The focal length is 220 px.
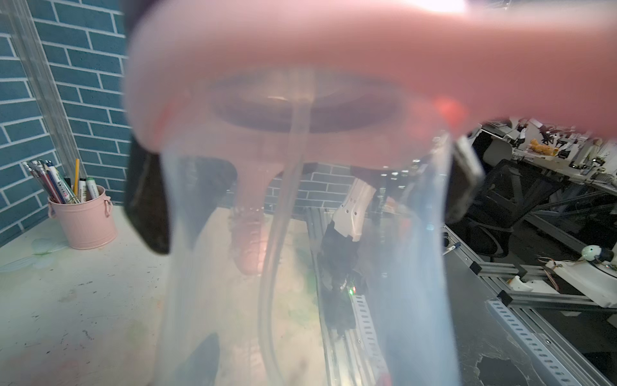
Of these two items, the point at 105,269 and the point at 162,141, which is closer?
the point at 162,141

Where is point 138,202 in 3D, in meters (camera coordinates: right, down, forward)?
(-0.048, -0.001, 0.064)

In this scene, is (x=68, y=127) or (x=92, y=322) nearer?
(x=92, y=322)

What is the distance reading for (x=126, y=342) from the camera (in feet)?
1.18

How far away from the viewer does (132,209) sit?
0.241ft

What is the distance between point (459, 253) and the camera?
2.379 ft

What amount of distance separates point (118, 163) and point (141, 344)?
0.53 metres

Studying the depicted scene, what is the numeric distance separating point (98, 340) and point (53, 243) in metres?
0.31

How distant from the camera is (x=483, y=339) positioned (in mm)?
470

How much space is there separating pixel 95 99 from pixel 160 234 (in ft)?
2.45

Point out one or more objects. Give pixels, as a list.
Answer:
- pink handle ring (333, 50)
- straw (293, 160)

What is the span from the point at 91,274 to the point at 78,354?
0.17m

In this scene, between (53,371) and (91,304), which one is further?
(91,304)

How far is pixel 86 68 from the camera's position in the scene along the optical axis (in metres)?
0.53

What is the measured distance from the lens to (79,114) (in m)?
0.58

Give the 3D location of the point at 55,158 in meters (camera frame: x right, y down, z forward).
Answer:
(-0.675, -0.126, 0.593)

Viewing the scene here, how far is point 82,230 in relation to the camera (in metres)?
0.48

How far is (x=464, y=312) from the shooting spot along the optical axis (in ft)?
1.71
